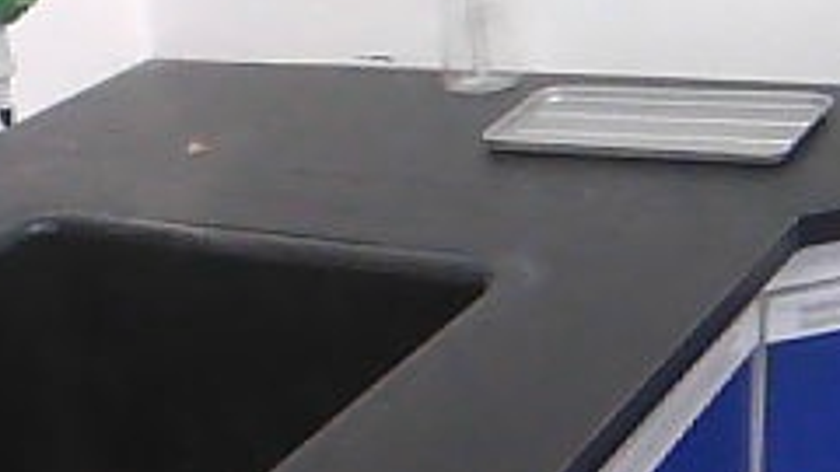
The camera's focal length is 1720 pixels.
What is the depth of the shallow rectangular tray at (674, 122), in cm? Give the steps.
True size ≈ 23.6 cm
Opposite edges: (503, 115), (810, 128)
Size in the image = √((810 - 503)² + (128 - 115)²) = 307 px
Distance = focal length · true size / size in the image = 1720 · 23.6 / 307 = 132.2 cm
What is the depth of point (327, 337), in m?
1.215
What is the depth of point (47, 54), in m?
1.602
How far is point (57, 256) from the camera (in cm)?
131.9
